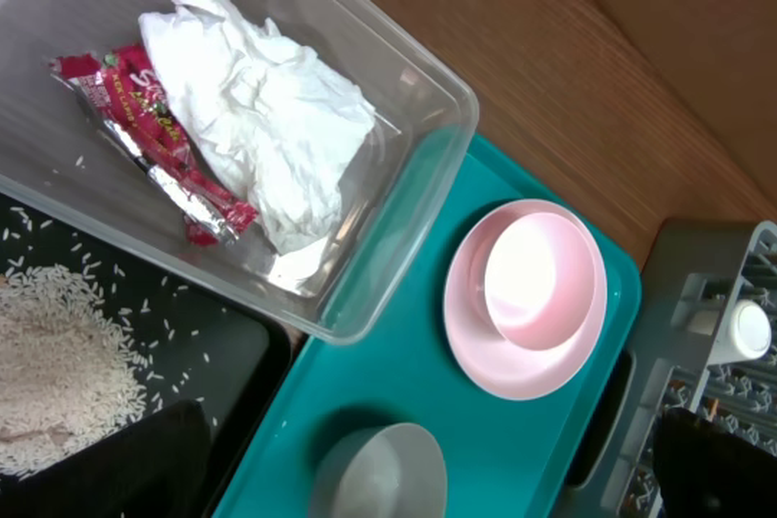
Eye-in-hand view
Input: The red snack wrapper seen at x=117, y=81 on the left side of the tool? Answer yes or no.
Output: yes
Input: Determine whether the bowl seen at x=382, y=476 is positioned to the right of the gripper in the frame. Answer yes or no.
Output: no
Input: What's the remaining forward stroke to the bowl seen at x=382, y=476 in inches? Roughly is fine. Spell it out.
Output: eight inches
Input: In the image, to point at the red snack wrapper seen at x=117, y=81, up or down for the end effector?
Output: up
